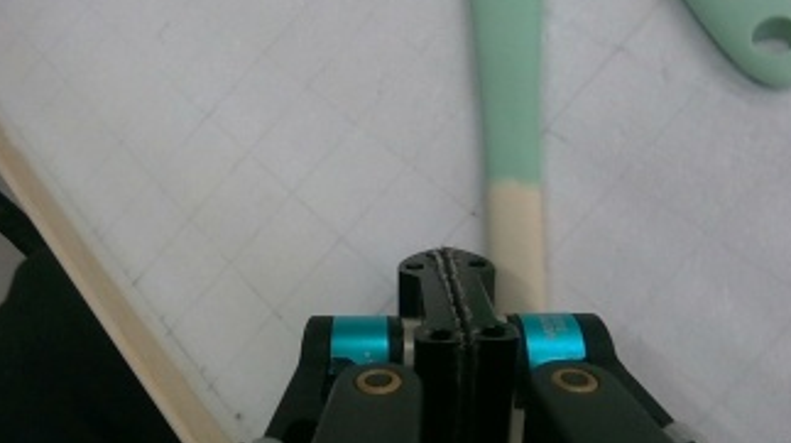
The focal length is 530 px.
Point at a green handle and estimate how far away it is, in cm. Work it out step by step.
Pixel: (503, 99)
Endpoints: (481, 83), (537, 83)
Apparent span = 537 − 481 = 56 px
Actual span ≈ 1.3 cm
Depth = focal length × actual span / apparent span = 530 × 1.3 / 56 = 12.3 cm
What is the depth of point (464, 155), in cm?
12.1
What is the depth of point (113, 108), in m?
0.165
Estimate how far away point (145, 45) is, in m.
0.168
